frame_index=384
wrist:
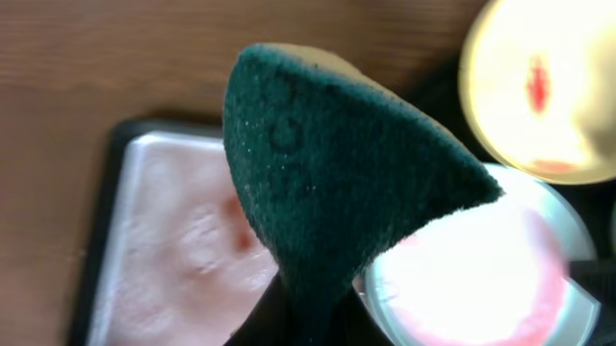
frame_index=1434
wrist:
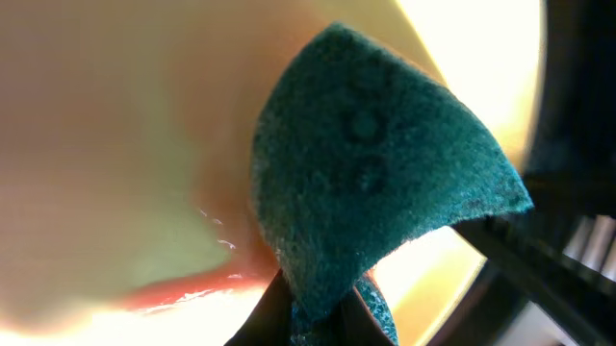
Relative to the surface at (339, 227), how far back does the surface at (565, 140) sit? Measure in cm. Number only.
7.3
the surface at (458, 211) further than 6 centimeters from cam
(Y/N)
Y
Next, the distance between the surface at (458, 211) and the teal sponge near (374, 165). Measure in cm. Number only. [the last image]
3.2
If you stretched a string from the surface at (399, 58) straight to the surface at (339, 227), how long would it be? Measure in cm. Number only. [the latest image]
5.0
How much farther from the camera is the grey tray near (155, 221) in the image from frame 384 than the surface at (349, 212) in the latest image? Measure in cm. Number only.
21.7
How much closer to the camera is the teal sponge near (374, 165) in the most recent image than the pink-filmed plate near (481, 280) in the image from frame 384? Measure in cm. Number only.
19.1
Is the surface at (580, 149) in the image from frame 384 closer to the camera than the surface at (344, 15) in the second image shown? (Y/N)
N
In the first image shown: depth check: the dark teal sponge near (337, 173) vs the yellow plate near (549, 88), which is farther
yellow plate
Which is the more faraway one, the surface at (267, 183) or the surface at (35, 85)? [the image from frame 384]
surface at (35, 85)
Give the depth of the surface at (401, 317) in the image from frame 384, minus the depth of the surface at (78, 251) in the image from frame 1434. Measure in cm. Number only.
20.2
